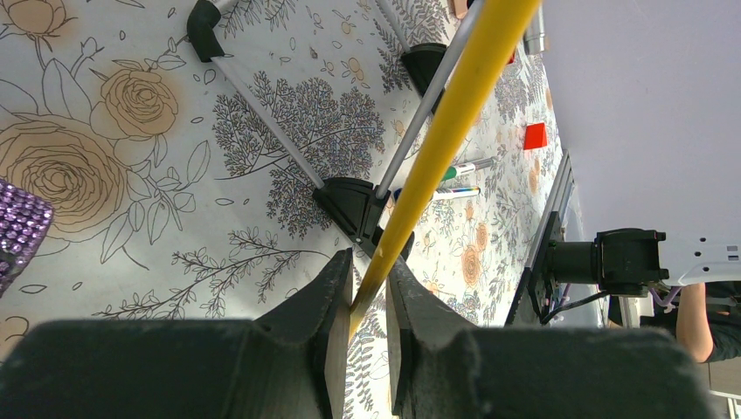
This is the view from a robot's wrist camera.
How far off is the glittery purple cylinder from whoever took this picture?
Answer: ~9.1 cm
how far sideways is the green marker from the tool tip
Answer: right: 8.6 cm
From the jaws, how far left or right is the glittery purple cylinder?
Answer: left: 8.5 cm
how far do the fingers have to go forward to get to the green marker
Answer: ~17.6 cm
